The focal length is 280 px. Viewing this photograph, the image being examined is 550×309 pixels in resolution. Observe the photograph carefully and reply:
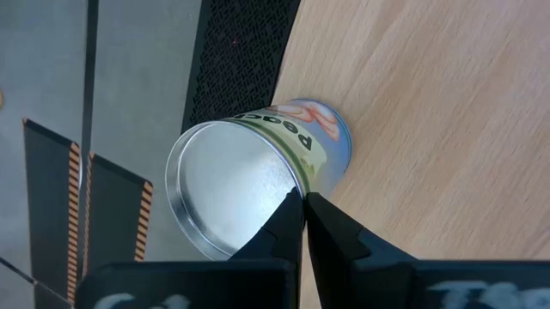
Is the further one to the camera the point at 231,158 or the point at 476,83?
the point at 476,83

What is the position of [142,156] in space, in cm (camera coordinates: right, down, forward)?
(-75.6, -0.3, 154.6)

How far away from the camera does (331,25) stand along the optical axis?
185 mm

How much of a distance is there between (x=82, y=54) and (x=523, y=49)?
6.242ft

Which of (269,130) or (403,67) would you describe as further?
(403,67)

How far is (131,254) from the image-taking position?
5.972ft

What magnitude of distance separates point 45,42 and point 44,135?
597mm

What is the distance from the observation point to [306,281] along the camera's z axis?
248 millimetres

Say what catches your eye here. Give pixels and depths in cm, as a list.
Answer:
- bluish peach label (322, 137): 14.5 cm

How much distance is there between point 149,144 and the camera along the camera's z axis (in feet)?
4.937

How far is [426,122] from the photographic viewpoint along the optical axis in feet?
0.593

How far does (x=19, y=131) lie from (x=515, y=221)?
2597 mm

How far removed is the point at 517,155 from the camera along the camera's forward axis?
0.169 meters

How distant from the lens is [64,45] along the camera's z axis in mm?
1561

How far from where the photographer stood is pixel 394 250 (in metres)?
0.063

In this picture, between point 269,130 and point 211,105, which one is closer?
point 269,130

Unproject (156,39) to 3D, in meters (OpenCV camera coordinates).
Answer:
(-0.570, -0.558, 1.302)

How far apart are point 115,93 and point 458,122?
66.02 inches
